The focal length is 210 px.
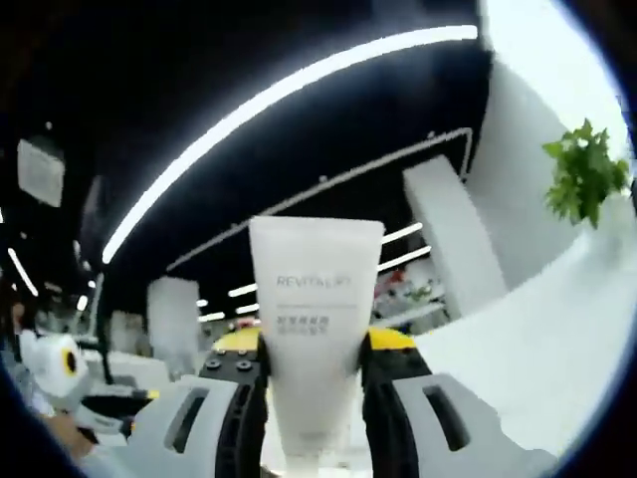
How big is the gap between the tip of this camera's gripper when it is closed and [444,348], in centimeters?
55.0

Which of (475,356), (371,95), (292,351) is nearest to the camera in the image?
(292,351)

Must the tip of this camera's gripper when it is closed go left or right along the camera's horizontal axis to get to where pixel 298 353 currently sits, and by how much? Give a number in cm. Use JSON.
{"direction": "left", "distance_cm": 2.0}

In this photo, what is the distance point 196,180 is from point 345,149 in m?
1.939

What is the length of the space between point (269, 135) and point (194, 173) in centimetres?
106.8

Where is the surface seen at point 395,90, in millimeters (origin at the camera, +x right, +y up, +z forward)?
(838, 1569, 1730)

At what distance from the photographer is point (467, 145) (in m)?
2.506

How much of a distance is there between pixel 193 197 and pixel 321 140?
1.893 metres

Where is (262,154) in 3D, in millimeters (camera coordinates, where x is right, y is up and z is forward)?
(-634, 966, 2275)

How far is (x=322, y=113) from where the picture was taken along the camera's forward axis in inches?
76.04

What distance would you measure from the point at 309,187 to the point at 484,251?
248.1cm

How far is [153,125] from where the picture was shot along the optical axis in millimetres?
1481

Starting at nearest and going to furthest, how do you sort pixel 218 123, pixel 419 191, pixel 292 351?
1. pixel 292 351
2. pixel 218 123
3. pixel 419 191

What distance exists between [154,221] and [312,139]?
9.115 feet

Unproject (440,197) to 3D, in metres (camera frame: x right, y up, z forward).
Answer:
(1.653, 0.537, 2.448)

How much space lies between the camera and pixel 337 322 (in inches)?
3.42

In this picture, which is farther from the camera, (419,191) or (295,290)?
(419,191)

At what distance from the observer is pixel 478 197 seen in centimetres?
302.6

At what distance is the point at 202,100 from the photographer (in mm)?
1482

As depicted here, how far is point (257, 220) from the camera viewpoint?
85mm

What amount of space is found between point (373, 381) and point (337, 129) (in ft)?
8.049

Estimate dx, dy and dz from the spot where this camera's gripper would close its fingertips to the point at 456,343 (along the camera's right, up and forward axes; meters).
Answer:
(0.385, -0.244, 0.321)

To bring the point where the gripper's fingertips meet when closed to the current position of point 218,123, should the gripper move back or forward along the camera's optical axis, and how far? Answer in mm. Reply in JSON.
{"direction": "forward", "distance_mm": 1346}

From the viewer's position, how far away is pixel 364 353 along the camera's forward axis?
0.093 meters

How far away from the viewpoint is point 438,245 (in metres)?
2.338

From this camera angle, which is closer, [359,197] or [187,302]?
[359,197]

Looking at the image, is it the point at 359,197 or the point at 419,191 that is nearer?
the point at 419,191
